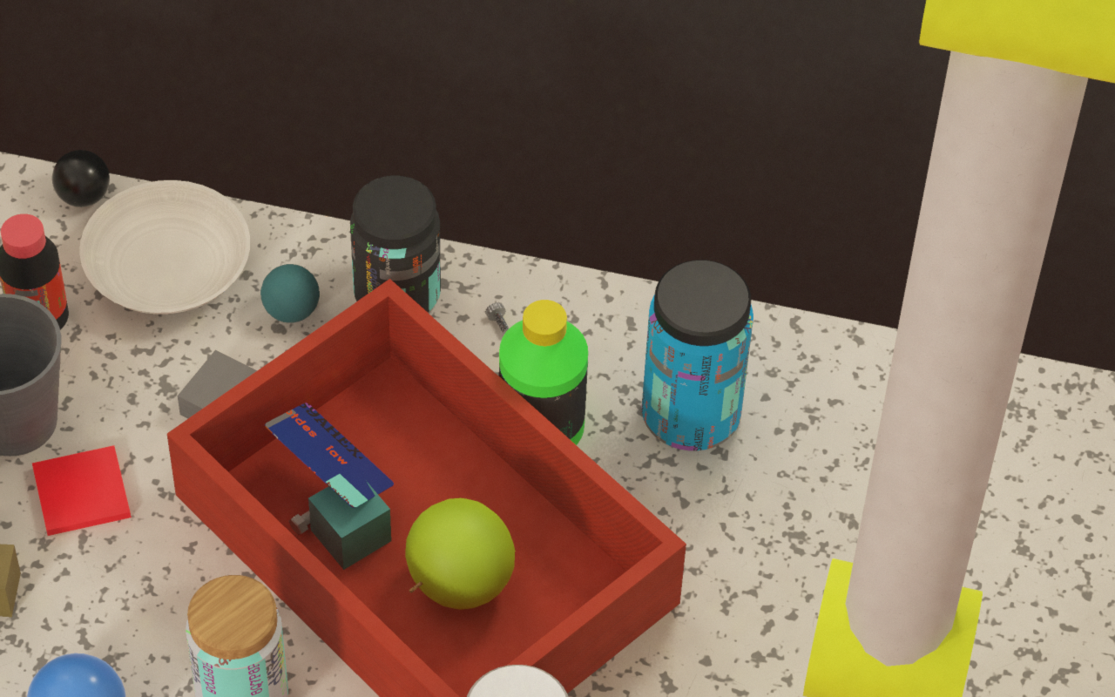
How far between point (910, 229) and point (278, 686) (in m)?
0.768

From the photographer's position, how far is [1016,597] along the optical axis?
201.4 cm

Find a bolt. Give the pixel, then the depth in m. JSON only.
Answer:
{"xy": [497, 315], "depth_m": 2.138}

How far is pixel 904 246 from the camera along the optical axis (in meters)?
2.445

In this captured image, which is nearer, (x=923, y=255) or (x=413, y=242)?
(x=923, y=255)

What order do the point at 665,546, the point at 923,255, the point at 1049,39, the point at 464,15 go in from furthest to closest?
the point at 464,15, the point at 665,546, the point at 923,255, the point at 1049,39

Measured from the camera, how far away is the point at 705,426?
6.732 ft

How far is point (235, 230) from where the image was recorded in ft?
7.113

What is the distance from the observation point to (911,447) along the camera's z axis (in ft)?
5.114

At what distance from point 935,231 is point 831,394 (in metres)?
0.689

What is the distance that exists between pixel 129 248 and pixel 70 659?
389 mm

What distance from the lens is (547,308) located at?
78.59 inches

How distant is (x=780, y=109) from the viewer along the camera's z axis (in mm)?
2348

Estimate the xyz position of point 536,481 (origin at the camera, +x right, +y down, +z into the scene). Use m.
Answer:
(-0.015, 0.093, 2.047)

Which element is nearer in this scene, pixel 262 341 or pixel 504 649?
pixel 504 649

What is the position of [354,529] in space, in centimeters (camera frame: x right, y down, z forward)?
(-13.7, 12.2, 198.4)

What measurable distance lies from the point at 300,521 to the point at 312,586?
0.094m

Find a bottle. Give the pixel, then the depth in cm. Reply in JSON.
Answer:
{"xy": [548, 365], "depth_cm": 200.0}

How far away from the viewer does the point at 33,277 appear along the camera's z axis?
6.803 ft
